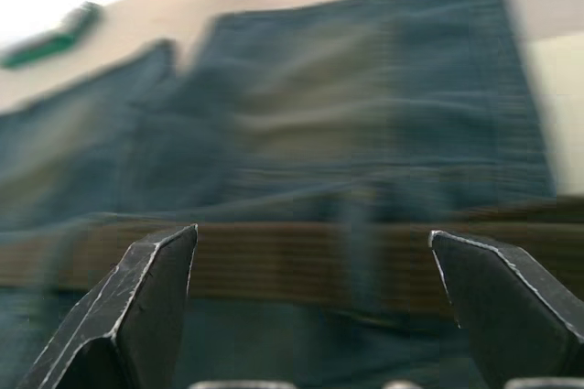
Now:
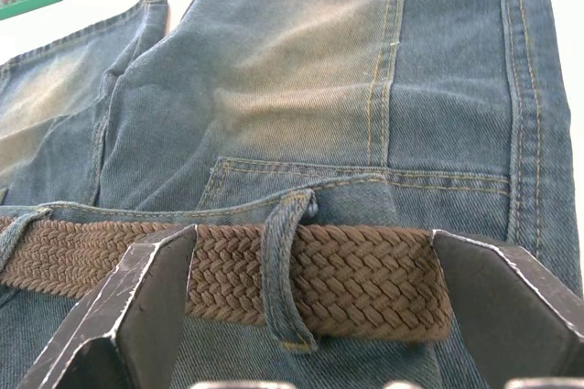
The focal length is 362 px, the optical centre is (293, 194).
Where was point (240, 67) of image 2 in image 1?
[253, 94]
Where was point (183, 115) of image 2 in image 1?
[201, 137]
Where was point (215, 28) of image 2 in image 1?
[226, 64]
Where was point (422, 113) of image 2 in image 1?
[419, 120]
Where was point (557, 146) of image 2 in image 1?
[539, 140]
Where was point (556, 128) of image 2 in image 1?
[536, 125]
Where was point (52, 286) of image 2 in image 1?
hidden
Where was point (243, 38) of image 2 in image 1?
[252, 71]
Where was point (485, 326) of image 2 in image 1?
on the gripper
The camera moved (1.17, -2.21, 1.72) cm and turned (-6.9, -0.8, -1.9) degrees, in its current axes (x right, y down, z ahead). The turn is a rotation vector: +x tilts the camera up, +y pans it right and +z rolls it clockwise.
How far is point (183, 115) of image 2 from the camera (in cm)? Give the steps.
Match in image 1: (201, 137)
Lens distortion: small
With the camera's turn undone = (201, 137) rotated by (6.9, 0.8, 1.9) degrees = (207, 88)
Disparity in y = 88 - 115 = -27 px
Pixels from centre = 88 - 194 = -106 px
Depth = (focal length * move down - pixels from centre * move ahead) / disparity = (362 * (-2.21) - (-106) * 1.72) / (-27) = (-800.02 - (-182.32)) / (-27) = -617.7 / (-27) = 22.9 cm
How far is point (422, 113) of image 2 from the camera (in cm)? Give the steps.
Match in image 1: (419, 120)
Lens distortion: small
With the camera's turn undone = (419, 120) rotated by (6.9, 0.8, 1.9) degrees = (432, 77)
Disparity in y = 77 - 113 = -36 px
Pixels from centre = 77 - 194 = -117 px
Depth = (focal length * move down - pixels from centre * move ahead) / disparity = (362 * (-2.21) - (-117) * 1.72) / (-36) = (-800.02 - (-201.24)) / (-36) = -598.78 / (-36) = 16.6 cm
